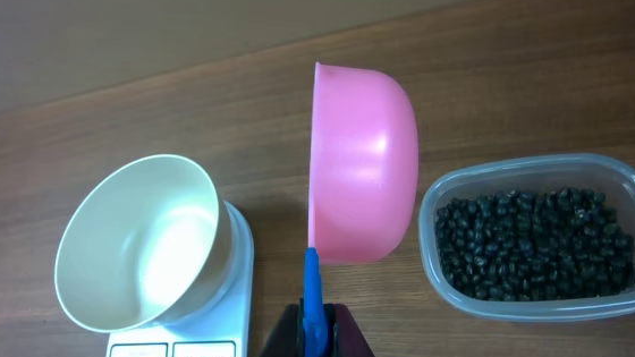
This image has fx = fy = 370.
[request] I'd like the distance from the camera to the spot at (279, 73). Reply in plain English.
[reply] The spot at (279, 73) appears at a camera distance of 52.2cm.
[request] How far would I have to move to get from the spot at (145, 40) to the spot at (592, 83) in a straight line? Reply in plain English.
[reply] The actual distance between the spot at (145, 40) and the spot at (592, 83) is close to 57.5cm.
[request] Say how far the spot at (2, 26) is from the spot at (279, 73). Reply in plain English.
[reply] The segment joining the spot at (2, 26) and the spot at (279, 73) has a length of 40.2cm.
[request] camera to the spot at (473, 251) distance pls
Reply in plain English.
[reply] Along the camera's viewing axis, the spot at (473, 251) is 28.8cm out.
[request] Assess if the spot at (592, 83) is at a larger distance from the camera than the spot at (2, 26).
[reply] no
[request] How far from the spot at (212, 14) is the spot at (473, 251)? Reply in plain English.
[reply] Measured in 3D, the distance from the spot at (473, 251) to the spot at (212, 14) is 44.6cm.
[request] From where this photo was taken, how far away is the spot at (321, 56)? Reply in plain English.
[reply] The camera sees the spot at (321, 56) at a depth of 51.5cm.
